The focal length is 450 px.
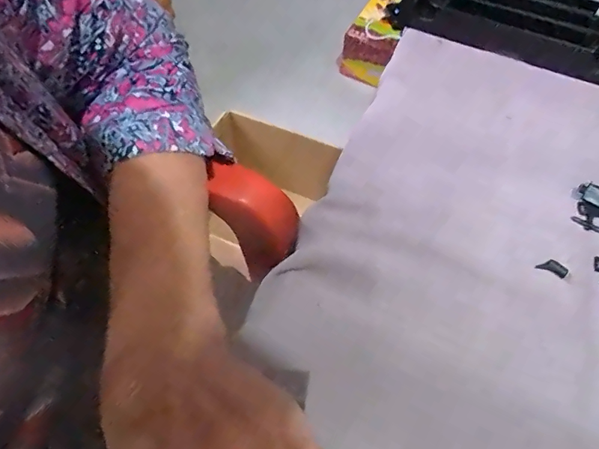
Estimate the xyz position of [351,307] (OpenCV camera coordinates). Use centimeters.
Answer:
(3.1, 4.9, 27.0)

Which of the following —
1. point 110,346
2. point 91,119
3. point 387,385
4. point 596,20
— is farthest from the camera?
point 596,20

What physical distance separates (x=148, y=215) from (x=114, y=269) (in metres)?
0.03

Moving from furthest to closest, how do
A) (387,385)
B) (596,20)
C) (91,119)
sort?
(596,20) > (91,119) > (387,385)

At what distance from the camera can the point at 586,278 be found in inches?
10.91

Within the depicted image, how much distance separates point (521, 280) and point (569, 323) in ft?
0.11

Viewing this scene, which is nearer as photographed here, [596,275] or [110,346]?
[110,346]

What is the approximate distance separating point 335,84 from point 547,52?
2.699 feet

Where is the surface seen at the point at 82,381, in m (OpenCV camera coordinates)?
(-0.117, 0.085, 0.257)

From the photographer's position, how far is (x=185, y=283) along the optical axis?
238mm

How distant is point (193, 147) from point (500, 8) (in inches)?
11.31

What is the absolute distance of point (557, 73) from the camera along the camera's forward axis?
14.87 inches

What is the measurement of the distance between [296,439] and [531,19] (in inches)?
14.35

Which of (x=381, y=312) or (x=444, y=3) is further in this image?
(x=444, y=3)

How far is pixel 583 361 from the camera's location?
247 millimetres

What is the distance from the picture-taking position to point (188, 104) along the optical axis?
299 mm

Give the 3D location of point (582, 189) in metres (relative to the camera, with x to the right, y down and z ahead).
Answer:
(0.197, -0.024, 0.304)

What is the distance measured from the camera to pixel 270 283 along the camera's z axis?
0.921 ft

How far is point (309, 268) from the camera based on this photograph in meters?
0.28

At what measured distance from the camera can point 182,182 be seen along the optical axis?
270 mm

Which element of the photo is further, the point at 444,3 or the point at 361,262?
the point at 444,3

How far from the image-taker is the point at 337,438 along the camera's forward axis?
0.25 metres

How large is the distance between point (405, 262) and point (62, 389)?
0.656 feet
